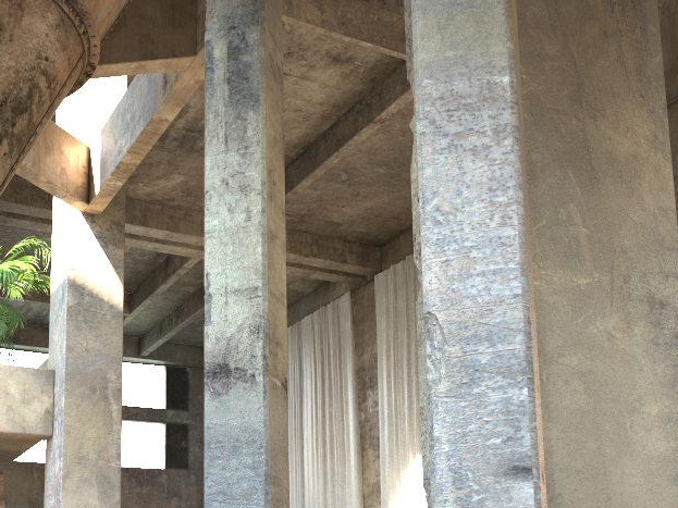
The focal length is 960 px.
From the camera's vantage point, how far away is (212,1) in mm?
5291

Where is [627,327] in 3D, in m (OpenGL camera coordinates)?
(1.27, -0.32, -4.22)

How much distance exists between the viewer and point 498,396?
9.30 feet

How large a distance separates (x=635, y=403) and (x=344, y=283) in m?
18.2

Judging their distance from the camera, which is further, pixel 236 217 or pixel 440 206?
pixel 236 217

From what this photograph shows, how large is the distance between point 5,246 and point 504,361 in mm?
19888

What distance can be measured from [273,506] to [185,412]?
80.3 ft

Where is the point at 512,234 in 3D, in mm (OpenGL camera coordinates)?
(533, 58, -3001)

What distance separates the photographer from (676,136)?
48.1ft

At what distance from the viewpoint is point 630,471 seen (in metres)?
3.96

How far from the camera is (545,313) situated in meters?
4.00

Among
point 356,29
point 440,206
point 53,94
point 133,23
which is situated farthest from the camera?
point 356,29

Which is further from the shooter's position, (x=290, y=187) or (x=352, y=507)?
(x=352, y=507)

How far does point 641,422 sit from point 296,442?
1997 centimetres

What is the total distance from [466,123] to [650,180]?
1.77 metres

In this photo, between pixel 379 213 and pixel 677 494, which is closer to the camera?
pixel 677 494

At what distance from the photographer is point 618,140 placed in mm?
4564

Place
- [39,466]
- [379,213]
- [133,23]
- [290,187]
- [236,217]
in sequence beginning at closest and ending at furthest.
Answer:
1. [236,217]
2. [133,23]
3. [290,187]
4. [379,213]
5. [39,466]

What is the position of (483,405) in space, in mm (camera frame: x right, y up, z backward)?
(435, -449, -2838)

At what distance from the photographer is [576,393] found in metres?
3.95

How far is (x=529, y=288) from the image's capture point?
9.81 feet

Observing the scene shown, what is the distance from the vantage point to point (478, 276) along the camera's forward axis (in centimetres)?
298

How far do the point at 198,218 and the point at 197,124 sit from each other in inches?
138
